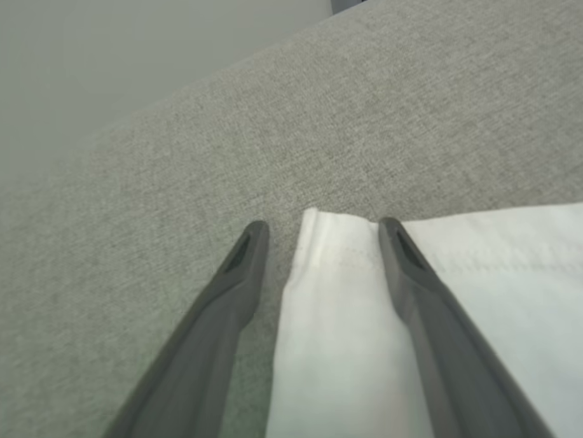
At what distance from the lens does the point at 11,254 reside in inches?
4.60

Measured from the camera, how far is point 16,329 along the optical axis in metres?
0.10

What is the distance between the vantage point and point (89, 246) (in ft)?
0.37

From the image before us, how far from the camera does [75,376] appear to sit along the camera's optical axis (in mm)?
91

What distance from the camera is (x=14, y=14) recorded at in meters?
0.33

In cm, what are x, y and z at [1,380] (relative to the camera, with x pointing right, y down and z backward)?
(-8.5, 4.7, -9.5)

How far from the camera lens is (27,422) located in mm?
90

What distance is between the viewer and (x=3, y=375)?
9.6 centimetres

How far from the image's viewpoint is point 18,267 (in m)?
0.11

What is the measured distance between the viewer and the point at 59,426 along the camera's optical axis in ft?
0.29
